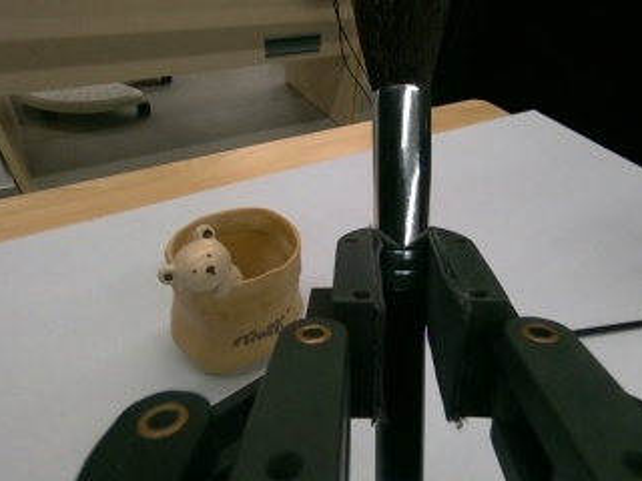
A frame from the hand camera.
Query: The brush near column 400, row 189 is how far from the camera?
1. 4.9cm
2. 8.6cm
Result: 2. 8.6cm
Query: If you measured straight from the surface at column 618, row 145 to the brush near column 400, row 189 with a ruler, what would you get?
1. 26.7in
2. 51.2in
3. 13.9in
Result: 2. 51.2in
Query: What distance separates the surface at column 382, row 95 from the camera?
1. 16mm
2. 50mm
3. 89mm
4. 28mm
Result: 3. 89mm
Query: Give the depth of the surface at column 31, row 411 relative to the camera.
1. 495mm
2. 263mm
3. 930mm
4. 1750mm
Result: 2. 263mm
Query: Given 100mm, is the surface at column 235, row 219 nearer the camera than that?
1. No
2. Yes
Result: 1. No
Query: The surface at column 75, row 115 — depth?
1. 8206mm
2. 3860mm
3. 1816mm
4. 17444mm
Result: 3. 1816mm
